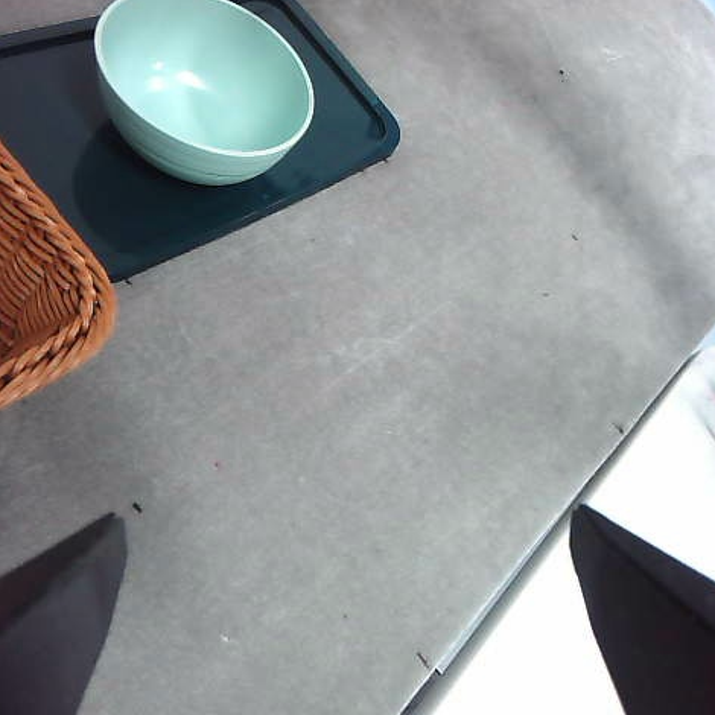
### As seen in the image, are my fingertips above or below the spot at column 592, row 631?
Above.

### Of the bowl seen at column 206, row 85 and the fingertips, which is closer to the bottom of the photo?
The fingertips.

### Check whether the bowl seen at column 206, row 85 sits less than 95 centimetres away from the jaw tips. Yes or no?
Yes.

